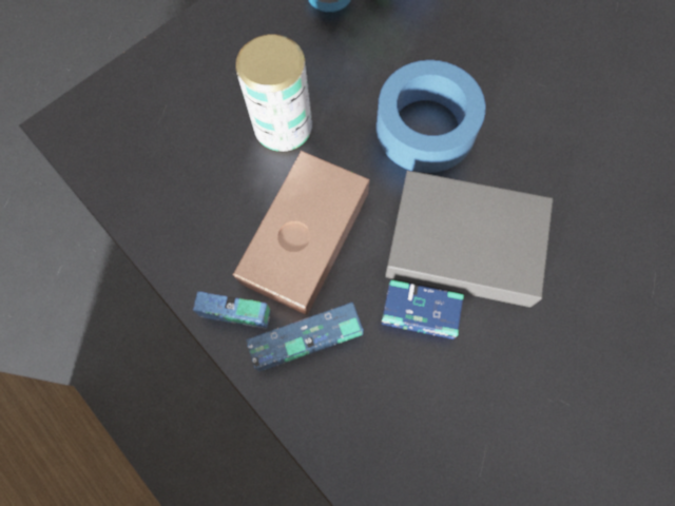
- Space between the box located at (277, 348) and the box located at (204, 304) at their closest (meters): 0.010
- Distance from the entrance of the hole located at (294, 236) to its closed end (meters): 0.004
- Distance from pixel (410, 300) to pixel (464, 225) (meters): 0.095
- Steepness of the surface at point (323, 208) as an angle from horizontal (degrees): 0
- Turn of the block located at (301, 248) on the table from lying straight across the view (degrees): 65
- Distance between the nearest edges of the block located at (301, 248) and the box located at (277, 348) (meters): 0.009
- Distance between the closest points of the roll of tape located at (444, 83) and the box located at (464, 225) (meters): 0.020
